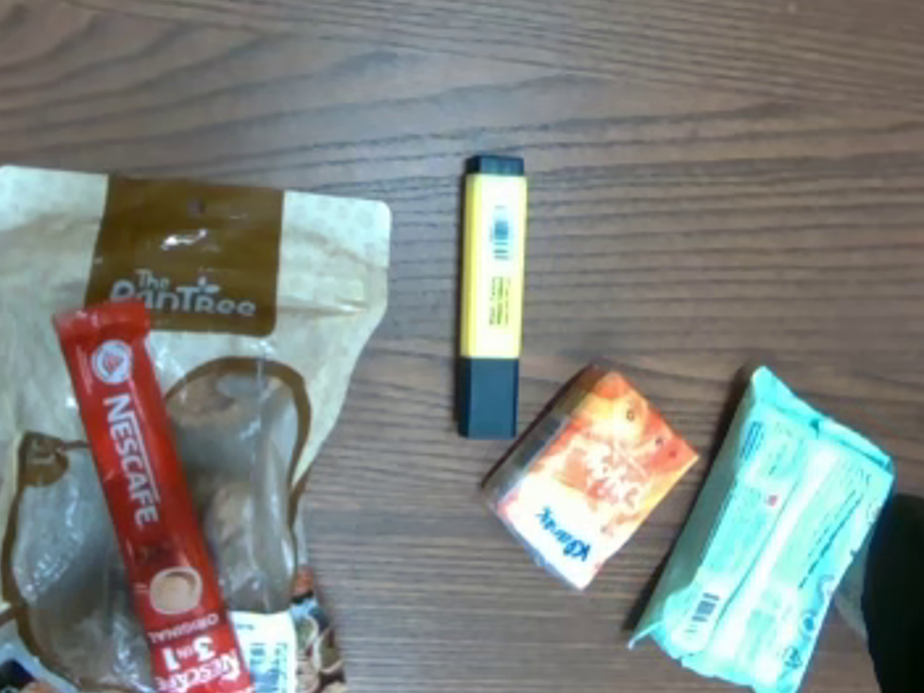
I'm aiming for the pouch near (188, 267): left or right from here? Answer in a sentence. The pouch near (188, 267) is positioned to the gripper's left.
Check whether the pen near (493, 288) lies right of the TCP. Yes.
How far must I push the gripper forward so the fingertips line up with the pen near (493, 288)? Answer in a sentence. The approach-axis offset between the TCP and the pen near (493, 288) is 23.5 centimetres.
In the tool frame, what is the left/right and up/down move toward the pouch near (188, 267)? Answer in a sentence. In the end effector's frame, pointing the fingers straight at the pouch near (188, 267) calls for a shift of 8.0 centimetres left and 8.1 centimetres down.
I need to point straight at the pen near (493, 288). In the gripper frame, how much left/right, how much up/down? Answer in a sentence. The alignment correction needed for the pen near (493, 288) in the tool frame is 3.9 centimetres right and 9.9 centimetres down.
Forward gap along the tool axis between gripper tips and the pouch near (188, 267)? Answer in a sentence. Along where the gripper points, the separation between its tips and the pouch near (188, 267) is 21.8 centimetres.
